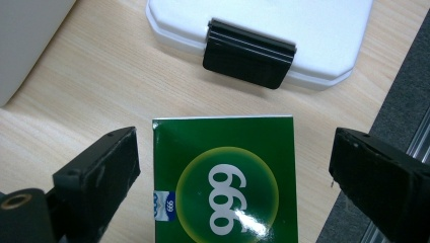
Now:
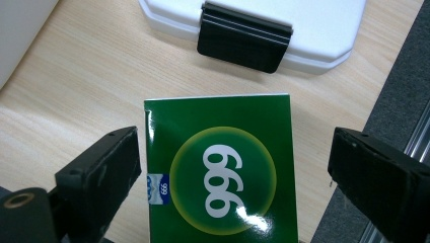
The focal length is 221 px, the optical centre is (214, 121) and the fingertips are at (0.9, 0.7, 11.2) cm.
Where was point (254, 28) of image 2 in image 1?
[259, 47]
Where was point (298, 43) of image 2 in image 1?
[301, 61]
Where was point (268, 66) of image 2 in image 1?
[271, 82]
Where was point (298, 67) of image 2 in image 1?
[301, 83]
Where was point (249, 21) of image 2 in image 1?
[255, 40]
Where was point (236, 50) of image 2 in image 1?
[241, 66]
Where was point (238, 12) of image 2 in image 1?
[244, 30]
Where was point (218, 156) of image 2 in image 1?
[223, 175]
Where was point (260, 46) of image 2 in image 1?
[264, 63]
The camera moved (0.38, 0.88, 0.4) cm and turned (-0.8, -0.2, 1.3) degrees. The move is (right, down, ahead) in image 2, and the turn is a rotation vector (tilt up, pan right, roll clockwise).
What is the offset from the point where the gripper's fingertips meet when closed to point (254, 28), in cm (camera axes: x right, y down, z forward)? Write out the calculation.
Match in image 1: (259, 47)
Lens distortion: small
Corrected for the turn = (259, 47) rotated by (0.8, 0.2, -1.3) degrees = (258, 42)
Shift in y = 42 - 28 = 14 px
Pixels from centre = 42 - 121 = -79 px
Depth = (focal length × move down - pixels from centre × move ahead) / shift = (221 × 0.88 - (-79) × 0.4) / 14 = (194.48 - (-31.6)) / 14 = 226.08 / 14 = 16.1 cm
Right of the camera = (x - centre x) × depth / focal length = (254 - 214) × 16.1 / 221 = 2.9 cm
Down from the camera = (y - centre y) × depth / focal length = (28 - 121) × 16.1 / 221 = -6.8 cm
From the fingertips = (right, down, depth) - fingertips = (2.9, -6.8, 16.1) - (0.9, 0.7, 11.2) = (2.0, -7.5, 4.9) cm
Would closing now pinch that exact spot? no
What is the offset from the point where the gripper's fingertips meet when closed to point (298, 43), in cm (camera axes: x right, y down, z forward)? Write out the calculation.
Match in image 1: (301, 61)
Lens distortion: small
Corrected for the turn = (301, 61) rotated by (0.8, 0.2, -1.3) degrees = (301, 56)
Shift in y = 56 - 43 = 13 px
Pixels from centre = 56 - 121 = -65 px
Depth = (focal length × move down - pixels from centre × move ahead) / shift = (221 × 0.88 - (-65) × 0.4) / 13 = (194.48 - (-26)) / 13 = 220.48 / 13 = 17.0 cm
Right of the camera = (x - centre x) × depth / focal length = (298 - 214) × 17.0 / 221 = 6.5 cm
Down from the camera = (y - centre y) × depth / focal length = (43 - 121) × 17.0 / 221 = -6.0 cm
From the fingertips = (right, down, depth) - fingertips = (6.5, -6.0, 17.0) - (0.9, 0.7, 11.2) = (5.6, -6.7, 5.8) cm
Would closing now pinch that exact spot? no
